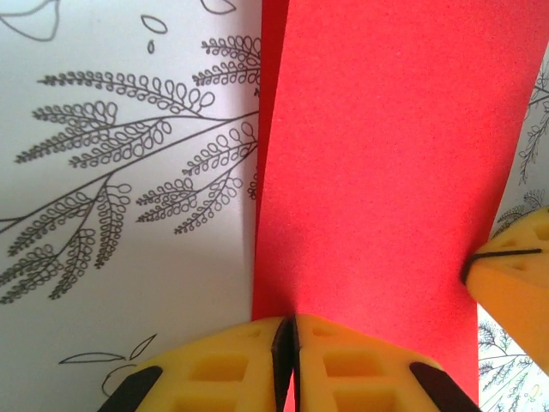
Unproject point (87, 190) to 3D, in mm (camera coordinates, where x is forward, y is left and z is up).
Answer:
(62, 35, 3)

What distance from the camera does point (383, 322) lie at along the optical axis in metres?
0.111

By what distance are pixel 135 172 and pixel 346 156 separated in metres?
0.050

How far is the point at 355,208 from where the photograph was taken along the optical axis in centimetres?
9.2

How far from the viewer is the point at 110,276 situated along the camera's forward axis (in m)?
0.067

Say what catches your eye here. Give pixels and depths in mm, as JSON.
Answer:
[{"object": "paper", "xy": [377, 154], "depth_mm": 91}]

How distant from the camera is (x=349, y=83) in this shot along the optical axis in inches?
3.17

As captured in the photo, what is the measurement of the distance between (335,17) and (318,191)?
1.58 inches

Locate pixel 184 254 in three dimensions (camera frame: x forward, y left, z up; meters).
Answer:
(0.073, 0.020, -0.011)

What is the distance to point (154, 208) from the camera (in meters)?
0.068

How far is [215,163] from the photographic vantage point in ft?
0.237

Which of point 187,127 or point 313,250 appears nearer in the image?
point 187,127

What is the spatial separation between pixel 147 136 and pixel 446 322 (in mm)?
125

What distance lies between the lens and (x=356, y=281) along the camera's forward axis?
0.325ft

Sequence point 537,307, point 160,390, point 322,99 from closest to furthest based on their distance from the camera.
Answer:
1. point 160,390
2. point 322,99
3. point 537,307

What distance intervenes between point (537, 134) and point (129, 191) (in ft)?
0.492

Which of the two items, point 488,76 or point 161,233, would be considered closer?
point 161,233

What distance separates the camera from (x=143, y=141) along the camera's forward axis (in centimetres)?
6.4
